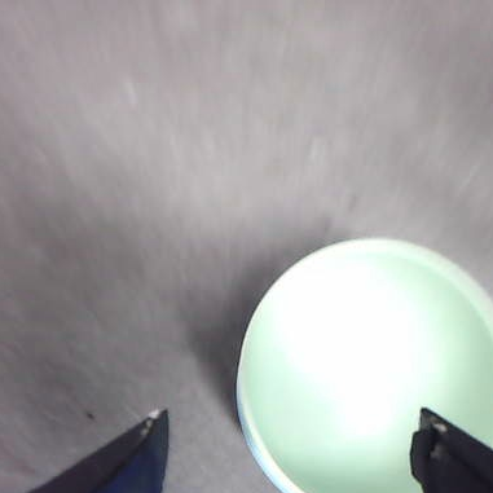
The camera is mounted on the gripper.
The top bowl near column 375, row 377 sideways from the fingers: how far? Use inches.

2.0 inches right, approximately.

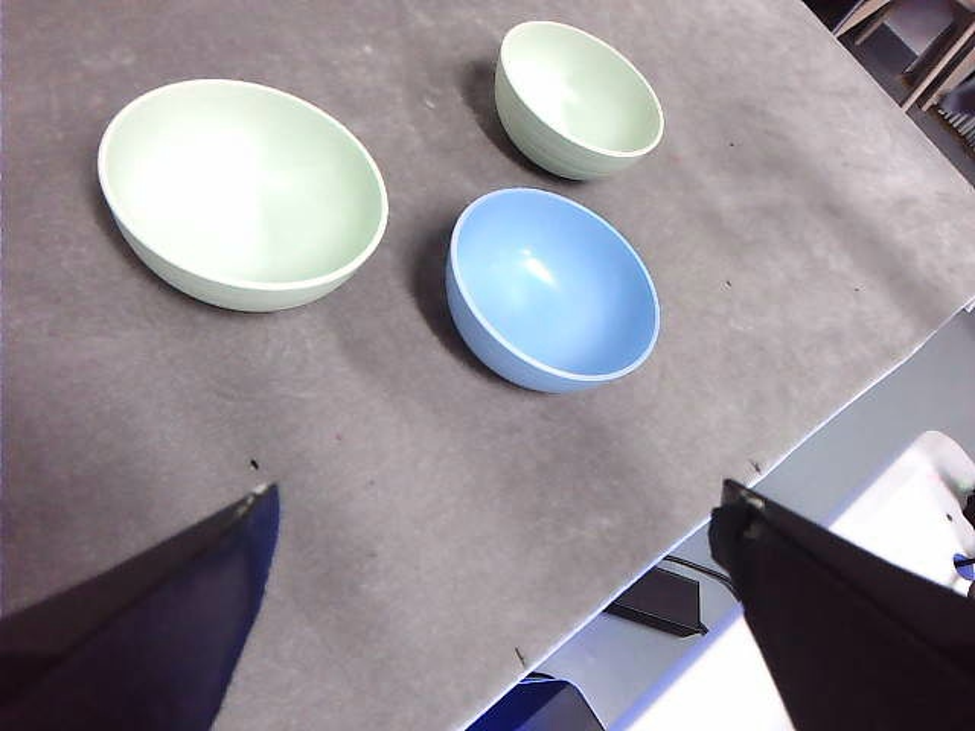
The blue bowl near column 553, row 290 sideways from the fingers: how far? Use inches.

1.5 inches right, approximately.

